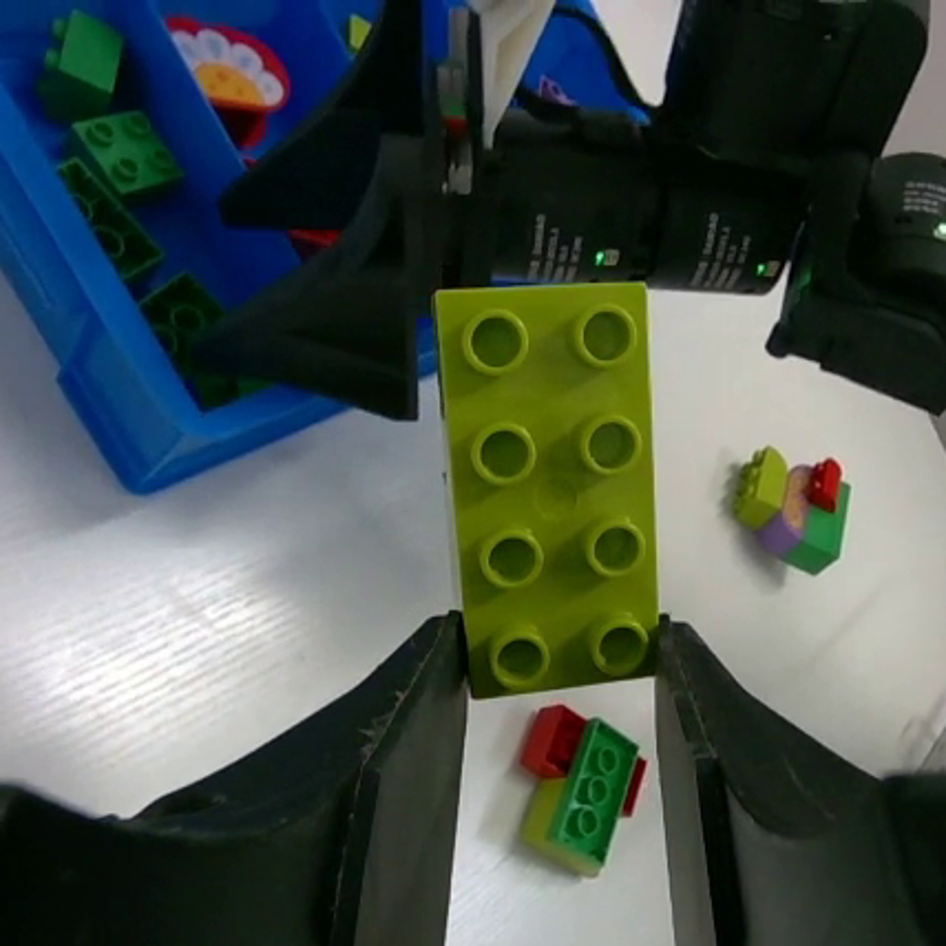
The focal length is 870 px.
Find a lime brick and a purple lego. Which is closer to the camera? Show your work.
Lime brick: pixel (544, 376), depth ≈ 12.9 cm
Purple lego: pixel (781, 531), depth ≈ 58.1 cm
Comparison: 12.9 < 58.1
Answer: lime brick
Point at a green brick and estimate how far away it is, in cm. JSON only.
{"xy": [85, 56], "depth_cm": 34.2}
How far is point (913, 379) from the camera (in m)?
0.30
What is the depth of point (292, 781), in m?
0.08
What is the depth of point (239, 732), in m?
0.35
